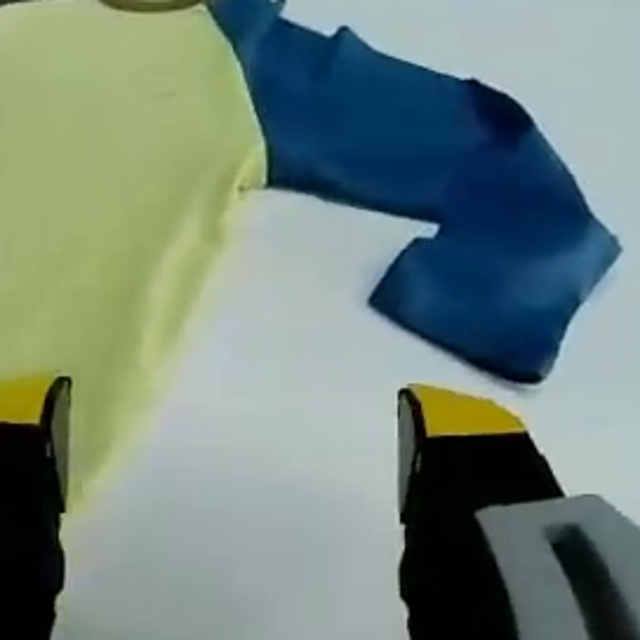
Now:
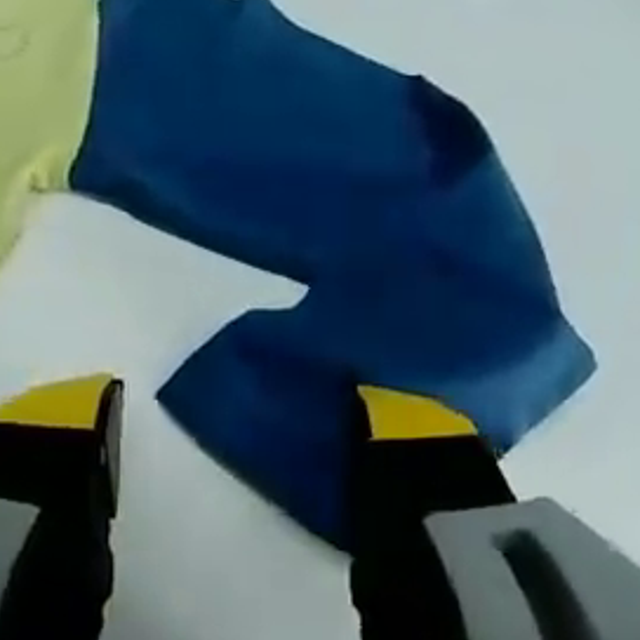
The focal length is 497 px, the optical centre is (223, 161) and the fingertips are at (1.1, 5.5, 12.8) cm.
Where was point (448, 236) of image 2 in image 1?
[513, 179]
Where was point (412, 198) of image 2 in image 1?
[487, 160]
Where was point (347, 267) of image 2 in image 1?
[459, 209]
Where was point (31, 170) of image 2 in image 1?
[238, 176]
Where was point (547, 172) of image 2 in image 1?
[584, 127]
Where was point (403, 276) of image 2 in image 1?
[495, 206]
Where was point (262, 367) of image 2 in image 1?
[429, 272]
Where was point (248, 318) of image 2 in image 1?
[412, 247]
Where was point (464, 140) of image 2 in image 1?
[513, 121]
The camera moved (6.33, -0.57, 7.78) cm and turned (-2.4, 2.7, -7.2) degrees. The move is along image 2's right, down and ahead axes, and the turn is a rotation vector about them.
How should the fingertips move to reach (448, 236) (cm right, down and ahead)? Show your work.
In image 1: (513, 179)
Lens distortion: too large to triangulate
Estimated depth: about 14.3 cm
Right of the camera: about 7.0 cm
Down from the camera: about 2.3 cm
From the fingertips = (right, down, depth) - fingertips = (7.0, 2.3, 14.3) - (1.1, 5.5, 12.8) = (5.9, -3.2, 1.5) cm
Between the fingers? no
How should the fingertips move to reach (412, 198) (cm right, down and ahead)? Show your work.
In image 1: (487, 160)
Lens distortion: too large to triangulate
Estimated depth: about 16.8 cm
Right of the camera: about 6.8 cm
Down from the camera: about 1.3 cm
From the fingertips = (right, down, depth) - fingertips = (6.8, 1.3, 16.8) - (1.1, 5.5, 12.8) = (5.7, -4.2, 4.0) cm
Between the fingers? no
